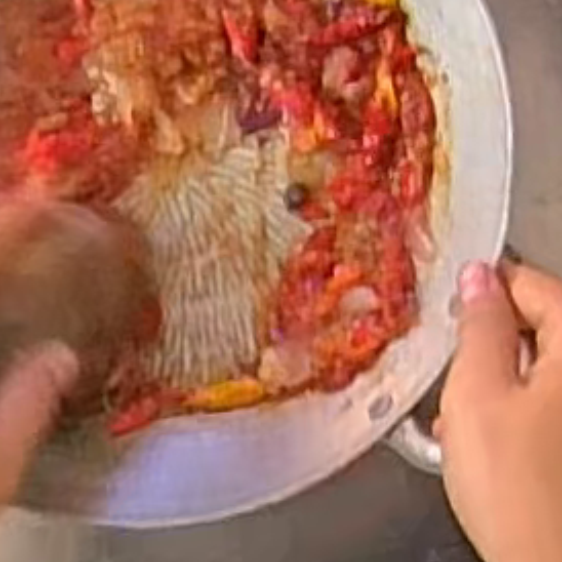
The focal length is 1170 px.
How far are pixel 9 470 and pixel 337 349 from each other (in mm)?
139

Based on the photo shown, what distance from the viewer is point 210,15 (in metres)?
0.49

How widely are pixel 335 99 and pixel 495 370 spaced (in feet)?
0.50

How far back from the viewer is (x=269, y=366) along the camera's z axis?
0.49 metres

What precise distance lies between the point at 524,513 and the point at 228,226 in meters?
0.20

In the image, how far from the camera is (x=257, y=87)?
1.624 ft

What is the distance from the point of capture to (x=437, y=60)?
18.24 inches

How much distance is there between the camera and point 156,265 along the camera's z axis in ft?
1.66

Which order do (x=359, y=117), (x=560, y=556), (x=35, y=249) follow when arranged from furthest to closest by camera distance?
1. (x=359, y=117)
2. (x=35, y=249)
3. (x=560, y=556)

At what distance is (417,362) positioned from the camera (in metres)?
0.45

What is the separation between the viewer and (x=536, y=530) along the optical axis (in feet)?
1.17

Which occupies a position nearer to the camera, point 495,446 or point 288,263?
point 495,446

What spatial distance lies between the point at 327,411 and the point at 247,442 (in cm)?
3.5

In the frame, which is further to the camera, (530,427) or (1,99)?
(1,99)

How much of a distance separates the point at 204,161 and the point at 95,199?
0.05m

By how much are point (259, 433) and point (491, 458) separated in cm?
13.3

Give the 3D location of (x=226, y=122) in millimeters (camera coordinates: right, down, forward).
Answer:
(-23, -68, 501)

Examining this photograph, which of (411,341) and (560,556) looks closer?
(560,556)

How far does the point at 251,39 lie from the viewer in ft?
1.60

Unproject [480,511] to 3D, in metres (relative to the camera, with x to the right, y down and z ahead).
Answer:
(0.062, 0.071, 0.367)

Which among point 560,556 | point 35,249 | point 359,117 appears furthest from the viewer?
point 359,117

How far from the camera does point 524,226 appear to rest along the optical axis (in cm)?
49.3

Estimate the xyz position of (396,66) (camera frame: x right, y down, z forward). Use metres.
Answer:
(0.047, -0.088, 0.475)
